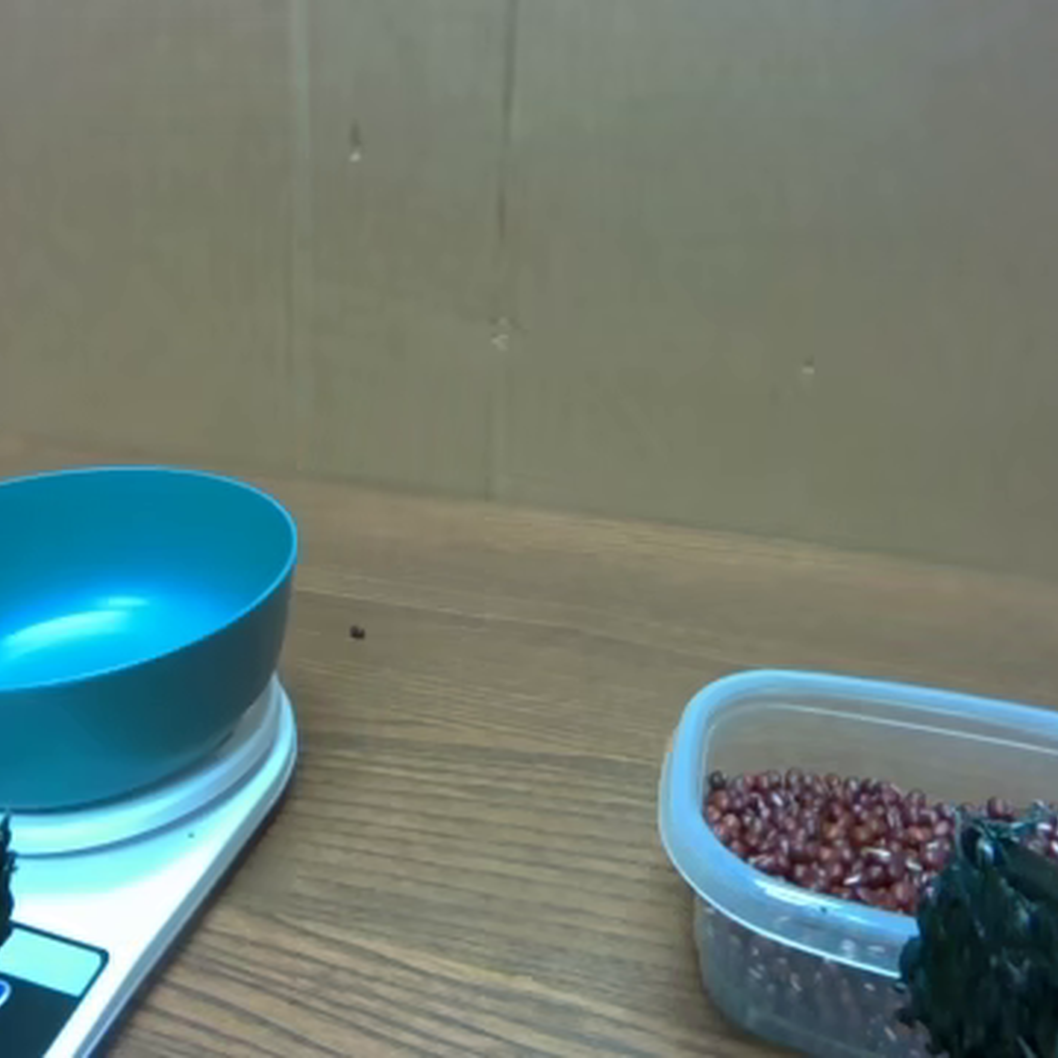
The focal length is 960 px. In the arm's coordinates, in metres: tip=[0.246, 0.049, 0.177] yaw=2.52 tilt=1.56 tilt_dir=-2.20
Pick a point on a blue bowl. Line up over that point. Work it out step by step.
Blue bowl: pixel (36, 627)
Going straight down, the gripper lands: below the image
Error right in the image ≈ -0.181 m
Error up in the image ≈ 0.270 m
Image right, in the arm's axes = (cos(yaw), sin(yaw)) = (cos(2.52), sin(2.52)) = (-0.813, 0.582)
Image up, in the arm's axes = (-sin(yaw), cos(yaw)) = (-0.582, -0.813)
Move = error right · image right + error up · image up = -0.181 · (-0.813, 0.582) + 0.270 · (-0.582, -0.813) = (-0.010, -0.325) m
Target = tip + move = (0.246, 0.049) + (-0.010, -0.325) = (0.236, -0.276) m
Length of the move = √((-0.010)² + (-0.325)²) = 0.325 m
Already lined up (within 0.02 m)? 0.325 ≥ 0.02, so no
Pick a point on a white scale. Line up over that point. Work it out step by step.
White scale: pixel (121, 865)
Going straight down, the gripper lands: below the image
Error right in the image ≈ -0.111 m
Error up in the image ≈ 0.162 m
Image right, in the arm's axes = (cos(yaw), sin(yaw)) = (cos(2.52), sin(2.52)) = (-0.813, 0.582)
Image up, in the arm's axes = (-sin(yaw), cos(yaw)) = (-0.582, -0.813)
Move = error right · image right + error up · image up = -0.111 · (-0.813, 0.582) + 0.162 · (-0.582, -0.813) = (-0.004, -0.196) m
Target = tip + move = (0.246, 0.049) + (-0.004, -0.196) = (0.242, -0.147) m
Length of the move = √((-0.004)² + (-0.196)²) = 0.196 m
Already lined up (within 0.02 m)? 0.196 ≥ 0.02, so no
